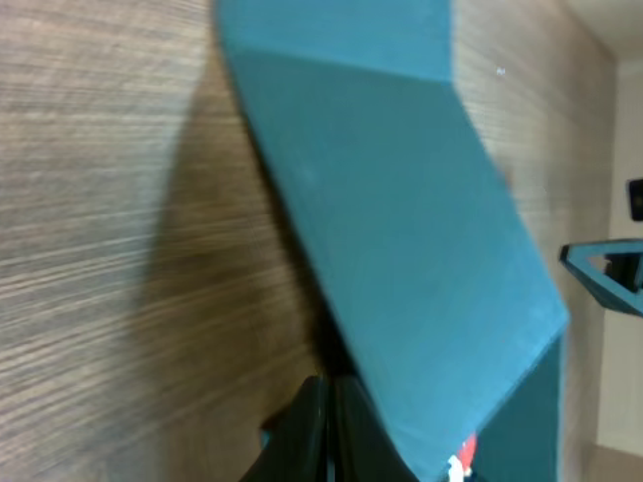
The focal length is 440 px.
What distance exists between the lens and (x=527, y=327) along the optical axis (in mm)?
239

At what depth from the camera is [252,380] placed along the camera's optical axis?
0.193 m

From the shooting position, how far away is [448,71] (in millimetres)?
303

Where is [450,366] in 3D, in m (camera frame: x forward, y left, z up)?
(0.182, -0.055, -0.053)

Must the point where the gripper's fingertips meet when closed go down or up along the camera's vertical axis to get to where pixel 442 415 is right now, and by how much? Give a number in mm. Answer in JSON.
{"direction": "down", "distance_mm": 34}

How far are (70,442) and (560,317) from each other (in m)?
0.268

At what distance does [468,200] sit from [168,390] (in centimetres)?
18.7

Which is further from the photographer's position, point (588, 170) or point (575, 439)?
point (575, 439)

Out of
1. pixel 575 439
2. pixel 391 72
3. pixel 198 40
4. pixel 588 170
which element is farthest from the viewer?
pixel 575 439

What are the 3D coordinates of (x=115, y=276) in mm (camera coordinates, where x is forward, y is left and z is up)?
(146, 68, -12)

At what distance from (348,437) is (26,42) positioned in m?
0.136

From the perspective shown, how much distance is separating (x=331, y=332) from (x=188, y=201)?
4.25 inches

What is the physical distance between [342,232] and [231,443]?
0.103 m

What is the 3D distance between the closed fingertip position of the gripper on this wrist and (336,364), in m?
0.145

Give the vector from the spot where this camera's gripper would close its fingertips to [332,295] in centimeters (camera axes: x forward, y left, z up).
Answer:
(6.1, -0.2, 1.5)

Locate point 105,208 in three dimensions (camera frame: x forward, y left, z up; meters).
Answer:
(0.143, 0.070, 0.011)

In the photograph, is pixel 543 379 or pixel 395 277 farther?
pixel 543 379

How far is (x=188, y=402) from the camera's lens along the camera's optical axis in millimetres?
169

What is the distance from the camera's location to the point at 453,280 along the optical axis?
20.9cm

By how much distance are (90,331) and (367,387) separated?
0.305 ft

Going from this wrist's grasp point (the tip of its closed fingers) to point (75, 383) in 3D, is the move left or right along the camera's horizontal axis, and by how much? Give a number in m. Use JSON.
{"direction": "left", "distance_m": 0.080}

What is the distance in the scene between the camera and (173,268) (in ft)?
0.531

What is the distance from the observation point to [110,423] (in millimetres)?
148

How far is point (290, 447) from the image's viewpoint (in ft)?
0.206

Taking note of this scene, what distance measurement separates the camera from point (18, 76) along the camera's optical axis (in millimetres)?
123

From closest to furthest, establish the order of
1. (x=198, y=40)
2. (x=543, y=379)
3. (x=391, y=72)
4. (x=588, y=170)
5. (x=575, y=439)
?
(x=198, y=40)
(x=391, y=72)
(x=543, y=379)
(x=588, y=170)
(x=575, y=439)

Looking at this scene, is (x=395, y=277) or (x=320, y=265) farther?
(x=395, y=277)
